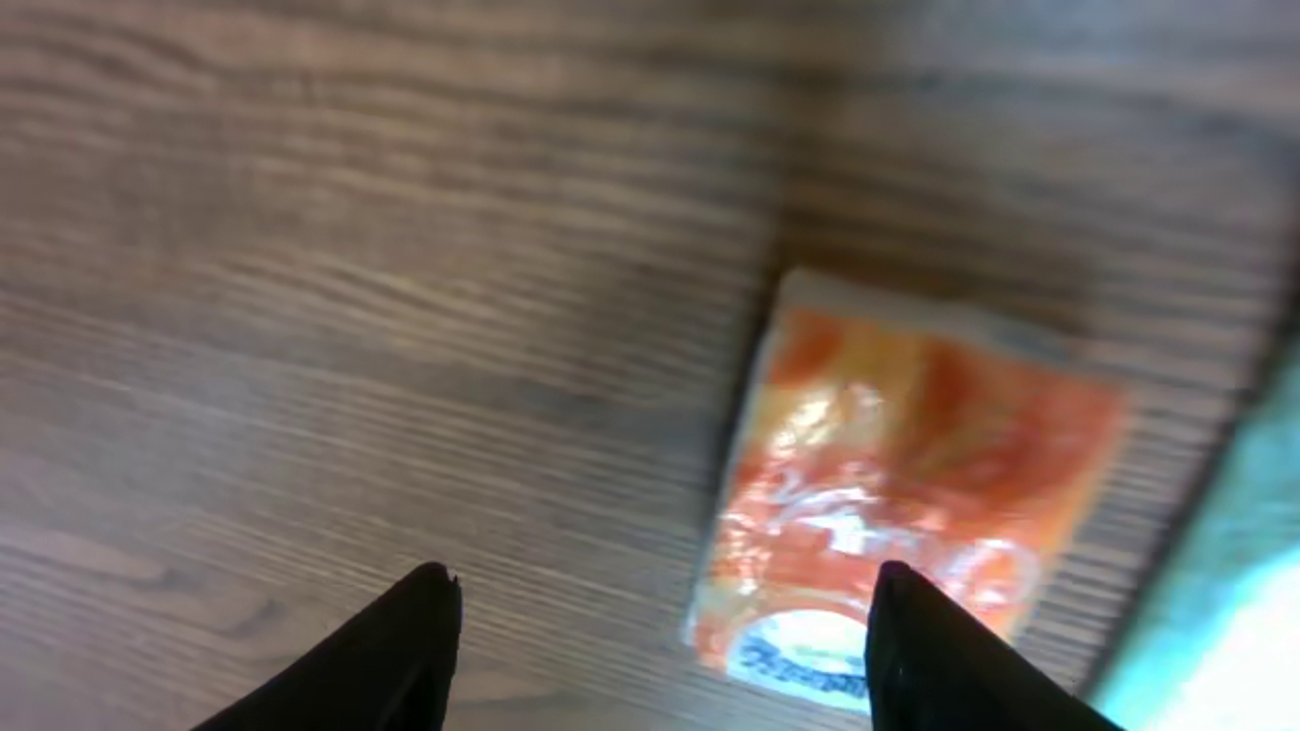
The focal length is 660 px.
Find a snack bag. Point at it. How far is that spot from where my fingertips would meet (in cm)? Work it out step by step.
Where the fingertips would meet: pixel (645, 600), depth ≈ 9.5 cm
Snack bag: pixel (927, 439), depth ≈ 11.2 cm
Forward = object depth - fingertip depth = 11.2 - 9.5 = 1.7 cm
Right of the fingertips ≈ 4.8 cm
Down from the fingertips ≈ -2.1 cm
Straight-line distance = sqrt(forward^2 + right^2 + down^2) = sqrt(1.7^2 + 4.8^2 + (-2.1)^2) = 5.5 cm
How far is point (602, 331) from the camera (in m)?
0.14
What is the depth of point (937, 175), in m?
0.11
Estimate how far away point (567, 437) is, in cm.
14.7
